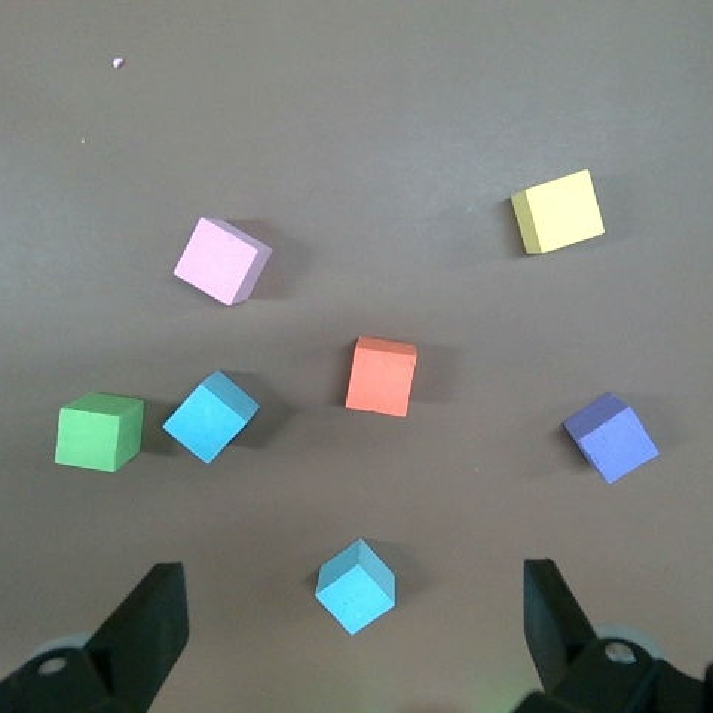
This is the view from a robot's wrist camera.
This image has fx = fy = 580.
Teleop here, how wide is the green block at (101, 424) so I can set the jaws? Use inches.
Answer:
3.1 in.
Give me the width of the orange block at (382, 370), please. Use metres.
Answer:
0.059 m.
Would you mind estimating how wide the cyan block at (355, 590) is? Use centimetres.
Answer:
7.6 cm.
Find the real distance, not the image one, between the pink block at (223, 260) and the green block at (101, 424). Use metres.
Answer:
0.203 m.
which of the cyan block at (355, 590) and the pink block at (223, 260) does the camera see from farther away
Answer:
The cyan block.
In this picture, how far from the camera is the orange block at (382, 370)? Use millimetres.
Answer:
547 mm.
